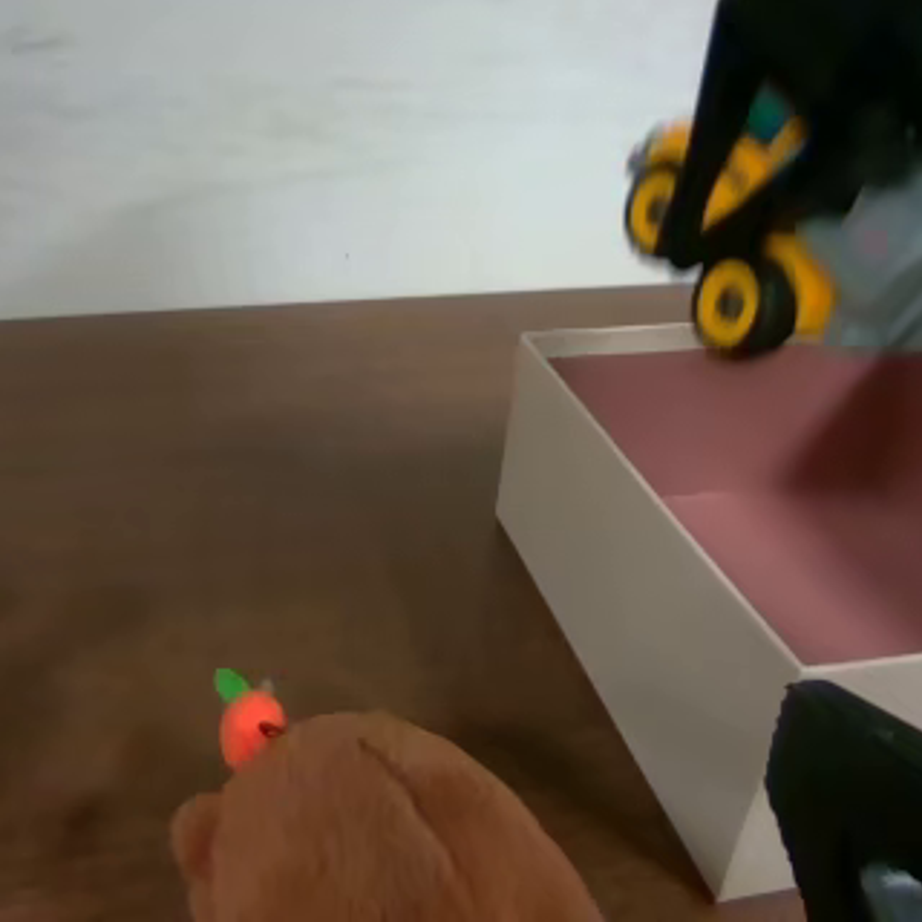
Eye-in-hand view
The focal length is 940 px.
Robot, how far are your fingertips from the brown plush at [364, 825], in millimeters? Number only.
106
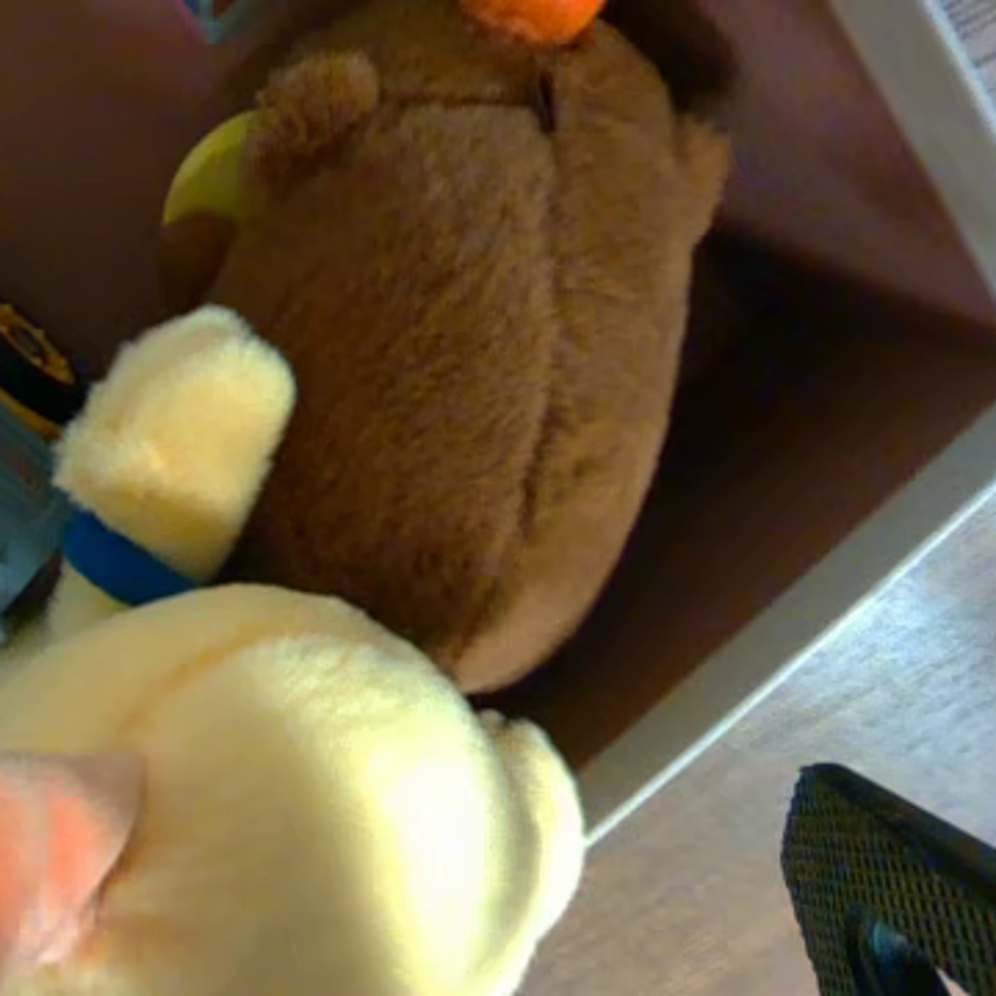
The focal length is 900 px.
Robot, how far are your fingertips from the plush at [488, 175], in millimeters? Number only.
80
